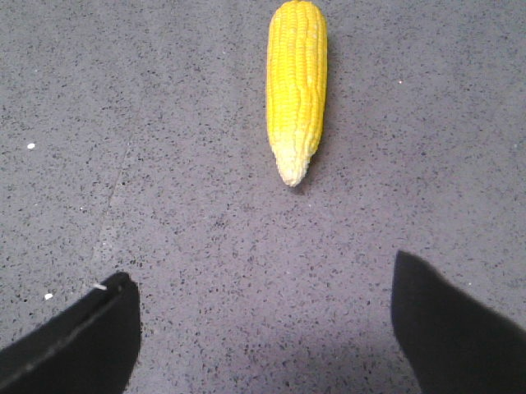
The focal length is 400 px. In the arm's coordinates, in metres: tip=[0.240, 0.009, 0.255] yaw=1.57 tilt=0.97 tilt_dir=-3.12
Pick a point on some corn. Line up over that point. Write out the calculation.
Corn: pixel (297, 55)
Spot straight below the gripper: (280, 385)
Offset right in the picture: about 0.022 m
Offset up in the picture: about 0.228 m
Picture right, in the arm's axes = (cos(yaw), sin(yaw)) = (cos(1.57), sin(1.57)) = (0.001, 1.000)
Picture up, in the arm's axes = (-sin(yaw), cos(yaw)) = (-1.000, 0.001)
Move = offset right * picture right + offset up * picture up = 0.022 * (0.001, 1.000) + 0.228 * (-1.000, 0.001) = (-0.228, 0.022) m
Target = tip + move = (0.240, 0.009) + (-0.228, 0.022) = (0.012, 0.031) m
Distance to move = sqrt((-0.228)^2 + 0.022^2) = 0.229 m
Already lined up (within 0.02 m)? 0.229 >= 0.02, so no
